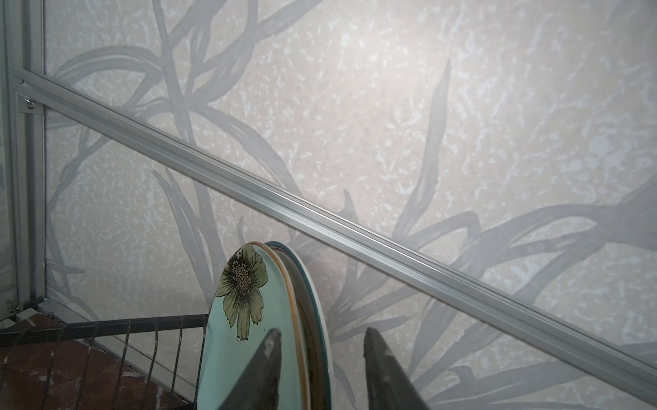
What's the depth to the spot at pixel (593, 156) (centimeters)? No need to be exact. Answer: Somewhere near 24 centimeters.
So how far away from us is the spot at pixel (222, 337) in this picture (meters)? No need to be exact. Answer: It's 0.24 meters away.
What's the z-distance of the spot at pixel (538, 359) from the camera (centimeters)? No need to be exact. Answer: I'd estimate 30 centimeters.
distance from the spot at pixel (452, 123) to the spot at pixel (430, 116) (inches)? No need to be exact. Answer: About 1 inch apart.
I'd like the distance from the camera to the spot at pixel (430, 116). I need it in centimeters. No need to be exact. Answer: About 26 centimeters.
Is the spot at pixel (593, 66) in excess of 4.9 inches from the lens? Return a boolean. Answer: true
